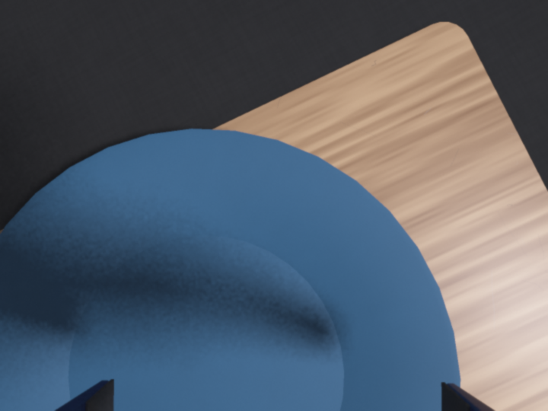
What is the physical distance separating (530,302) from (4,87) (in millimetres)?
274

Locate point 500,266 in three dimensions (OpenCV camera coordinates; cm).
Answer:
(10.5, 2.8, 21.2)

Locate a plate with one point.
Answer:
(218, 285)

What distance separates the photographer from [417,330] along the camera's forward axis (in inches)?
7.82

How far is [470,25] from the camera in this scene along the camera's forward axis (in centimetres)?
21.9

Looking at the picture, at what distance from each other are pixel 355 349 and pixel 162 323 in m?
0.09

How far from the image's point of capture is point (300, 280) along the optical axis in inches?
8.35

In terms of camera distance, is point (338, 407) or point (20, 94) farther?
point (20, 94)

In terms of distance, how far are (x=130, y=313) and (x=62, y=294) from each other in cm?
3.3

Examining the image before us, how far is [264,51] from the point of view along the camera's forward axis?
0.734 ft

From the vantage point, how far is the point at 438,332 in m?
0.20

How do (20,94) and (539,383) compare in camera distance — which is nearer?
(539,383)

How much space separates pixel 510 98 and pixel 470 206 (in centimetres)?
5.5

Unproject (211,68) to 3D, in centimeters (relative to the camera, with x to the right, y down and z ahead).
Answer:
(-3.0, -6.8, 22.5)

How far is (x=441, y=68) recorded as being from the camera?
8.56 inches

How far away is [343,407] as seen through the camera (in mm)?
208

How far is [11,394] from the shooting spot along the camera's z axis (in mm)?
209
